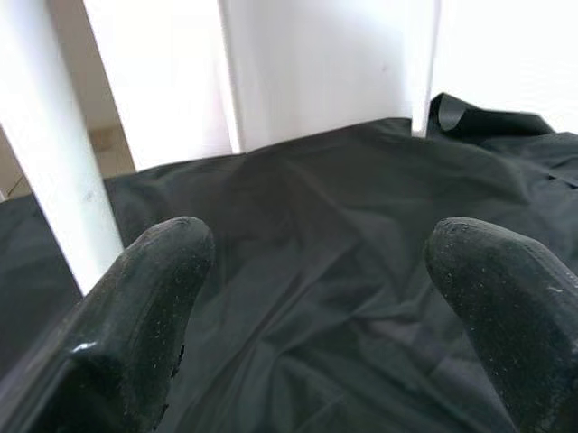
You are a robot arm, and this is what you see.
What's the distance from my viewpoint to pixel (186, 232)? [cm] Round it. 9
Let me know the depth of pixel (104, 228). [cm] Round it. 20
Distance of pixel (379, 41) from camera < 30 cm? no
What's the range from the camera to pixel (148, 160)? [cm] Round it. 63
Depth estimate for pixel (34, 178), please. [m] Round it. 0.17
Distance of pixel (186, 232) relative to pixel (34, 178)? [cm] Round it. 13
